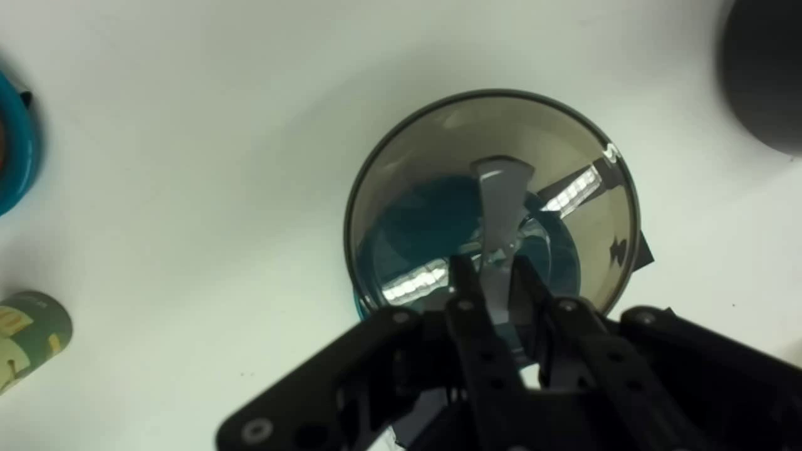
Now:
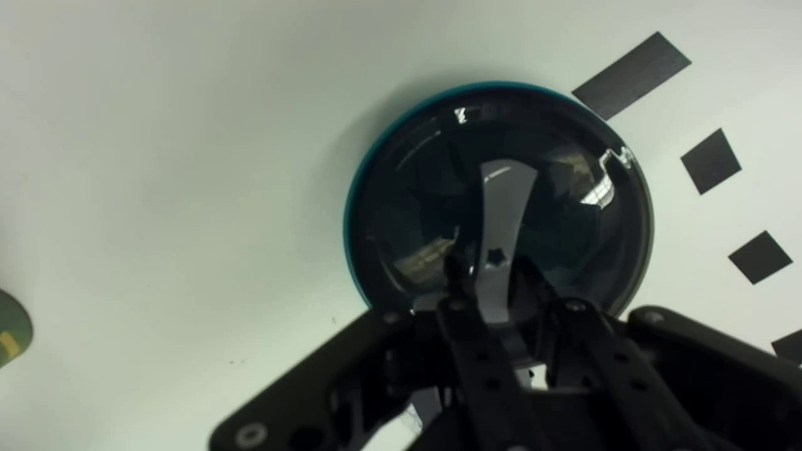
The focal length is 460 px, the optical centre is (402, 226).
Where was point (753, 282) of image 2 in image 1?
hidden
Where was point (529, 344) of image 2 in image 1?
on the gripper
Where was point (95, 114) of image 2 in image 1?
[159, 162]
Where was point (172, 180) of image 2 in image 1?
[215, 218]
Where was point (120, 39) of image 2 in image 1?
[189, 109]
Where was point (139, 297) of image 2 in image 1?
[171, 309]
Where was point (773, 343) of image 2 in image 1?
hidden
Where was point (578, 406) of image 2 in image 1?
on the gripper
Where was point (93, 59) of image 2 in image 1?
[164, 120]
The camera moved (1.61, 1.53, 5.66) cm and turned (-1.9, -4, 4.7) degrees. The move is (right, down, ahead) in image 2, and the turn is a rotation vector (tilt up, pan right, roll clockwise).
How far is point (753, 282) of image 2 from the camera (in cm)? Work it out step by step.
Same point in image 1: hidden, so can't triangulate
Depth by eye ≈ 20.6 cm
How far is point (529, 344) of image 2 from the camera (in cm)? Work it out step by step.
Same point in image 1: it moves with the camera, so can't triangulate
Depth by eye ≈ 15.0 cm
